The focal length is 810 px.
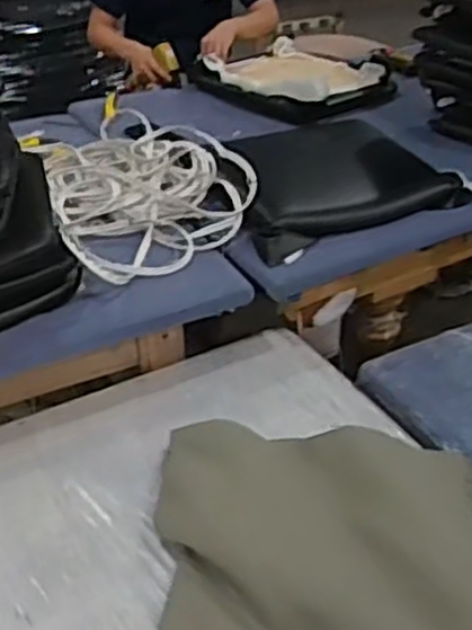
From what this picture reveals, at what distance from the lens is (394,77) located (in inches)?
85.34

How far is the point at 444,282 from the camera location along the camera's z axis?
259.2 centimetres

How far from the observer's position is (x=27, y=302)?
1318 mm

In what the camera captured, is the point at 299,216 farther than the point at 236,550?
Yes

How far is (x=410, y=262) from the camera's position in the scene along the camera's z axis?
160.5cm

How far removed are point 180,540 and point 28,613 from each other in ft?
0.684

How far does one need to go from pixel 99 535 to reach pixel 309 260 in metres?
0.628

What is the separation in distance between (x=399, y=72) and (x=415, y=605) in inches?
62.85

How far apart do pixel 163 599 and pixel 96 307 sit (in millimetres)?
491

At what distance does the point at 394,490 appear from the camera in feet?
3.727

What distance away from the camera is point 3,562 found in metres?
1.116

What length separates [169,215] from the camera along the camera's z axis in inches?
61.75

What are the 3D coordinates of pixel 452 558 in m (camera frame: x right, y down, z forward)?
(0.275, 0.308, 1.036)

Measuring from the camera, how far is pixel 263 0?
2.335 metres

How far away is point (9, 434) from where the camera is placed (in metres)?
1.302

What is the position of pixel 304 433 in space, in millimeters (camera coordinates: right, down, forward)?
(110, 188, 1300)

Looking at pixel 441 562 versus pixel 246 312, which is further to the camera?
pixel 246 312

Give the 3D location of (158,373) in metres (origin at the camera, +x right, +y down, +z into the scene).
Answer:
(-0.134, 0.101, 1.415)

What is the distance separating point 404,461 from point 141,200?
29.78 inches

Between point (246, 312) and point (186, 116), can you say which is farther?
point (246, 312)

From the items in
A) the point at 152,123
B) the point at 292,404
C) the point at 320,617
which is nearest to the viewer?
the point at 320,617

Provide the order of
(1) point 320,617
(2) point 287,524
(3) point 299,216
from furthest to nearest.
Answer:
(3) point 299,216 > (2) point 287,524 > (1) point 320,617

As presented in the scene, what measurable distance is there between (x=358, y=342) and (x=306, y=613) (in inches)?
32.72
